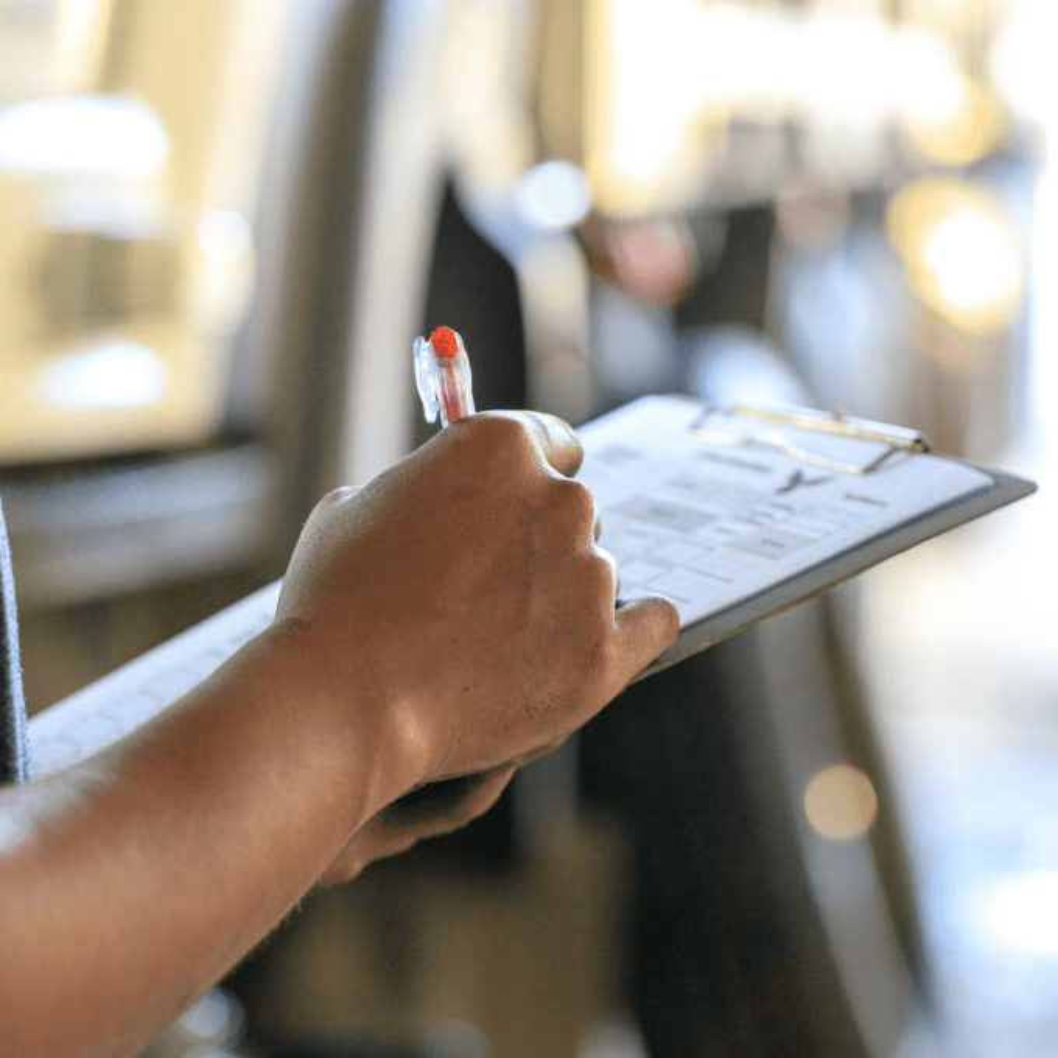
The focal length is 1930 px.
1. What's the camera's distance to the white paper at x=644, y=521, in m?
0.581 meters
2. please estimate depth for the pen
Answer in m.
0.500 meters
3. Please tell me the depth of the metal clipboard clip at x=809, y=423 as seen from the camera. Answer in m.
0.626 meters
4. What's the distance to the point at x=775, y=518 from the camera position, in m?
0.559 meters
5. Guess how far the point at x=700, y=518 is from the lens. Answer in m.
0.574 meters
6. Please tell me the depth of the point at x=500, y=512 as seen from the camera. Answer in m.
0.474 meters
